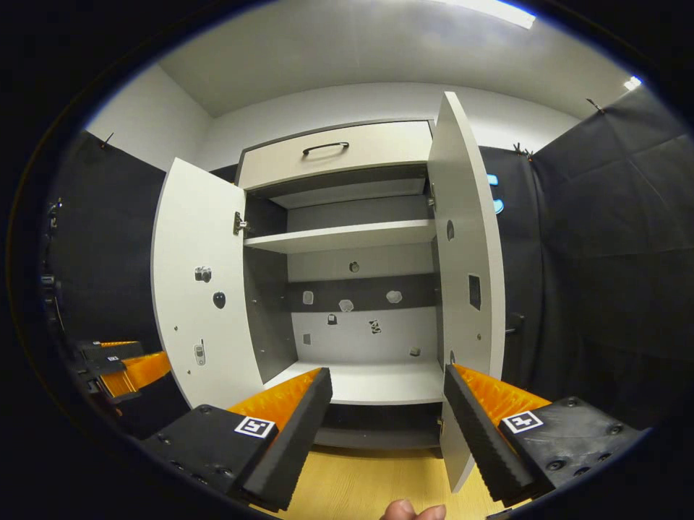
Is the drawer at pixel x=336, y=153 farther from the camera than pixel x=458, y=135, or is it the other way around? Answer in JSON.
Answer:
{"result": "drawer at pixel x=336, y=153"}
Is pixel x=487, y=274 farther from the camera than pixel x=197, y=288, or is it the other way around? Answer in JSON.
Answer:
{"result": "pixel x=197, y=288"}
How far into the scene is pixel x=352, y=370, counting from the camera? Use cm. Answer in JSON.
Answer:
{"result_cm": 66.9}
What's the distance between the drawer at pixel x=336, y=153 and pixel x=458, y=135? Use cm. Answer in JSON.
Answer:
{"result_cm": 34.8}
